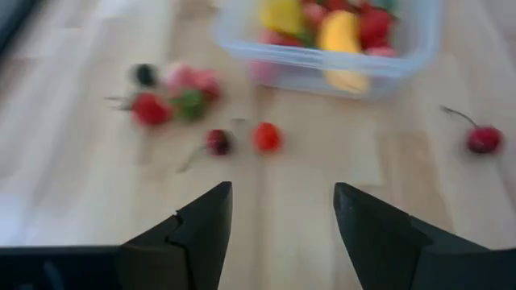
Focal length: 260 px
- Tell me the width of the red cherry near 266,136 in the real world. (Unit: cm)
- That'd be about 2.3 cm.
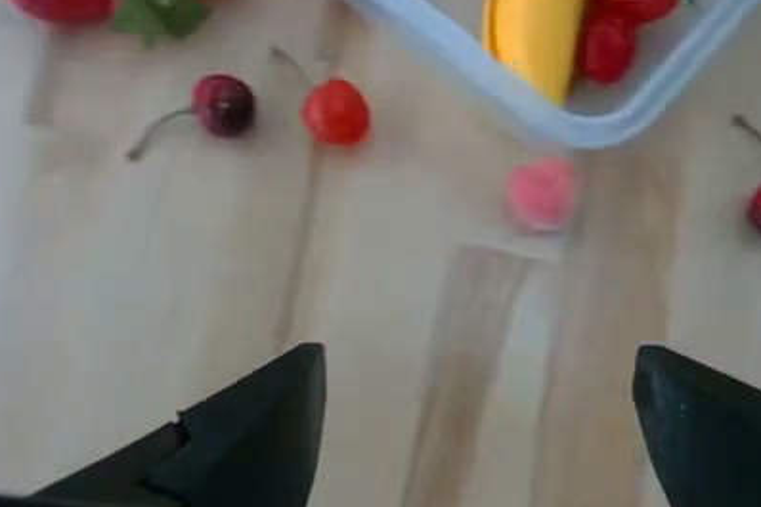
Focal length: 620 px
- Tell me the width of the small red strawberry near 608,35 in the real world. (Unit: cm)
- That'd be about 2.1 cm.
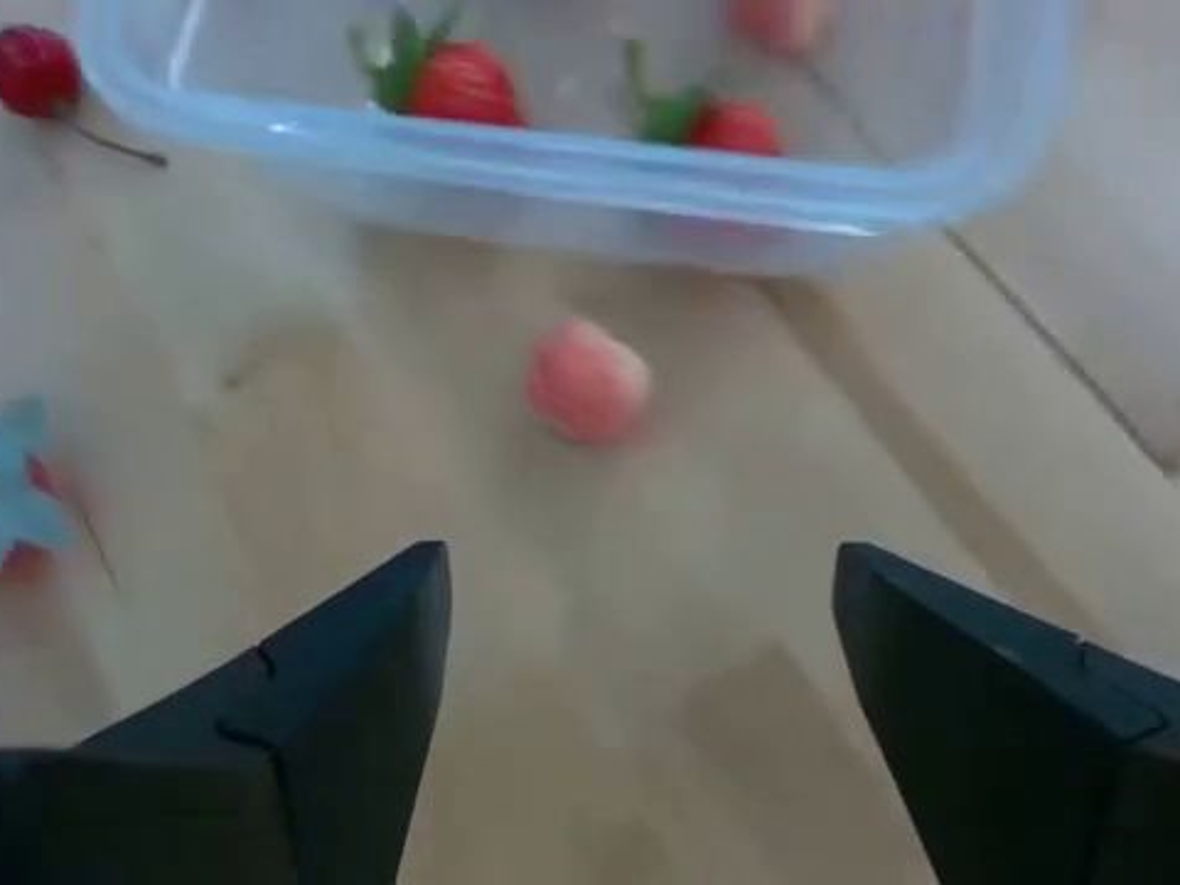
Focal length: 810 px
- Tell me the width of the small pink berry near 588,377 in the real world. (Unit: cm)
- That'd be about 2.7 cm.
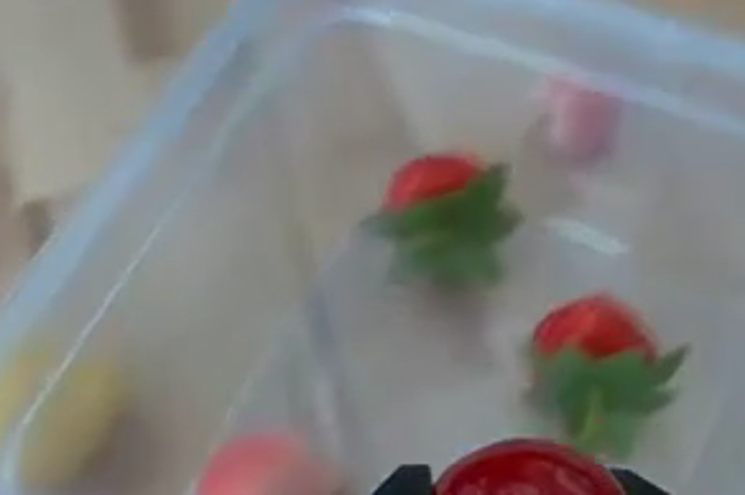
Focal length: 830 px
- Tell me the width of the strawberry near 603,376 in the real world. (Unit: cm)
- That'd be about 3.9 cm.
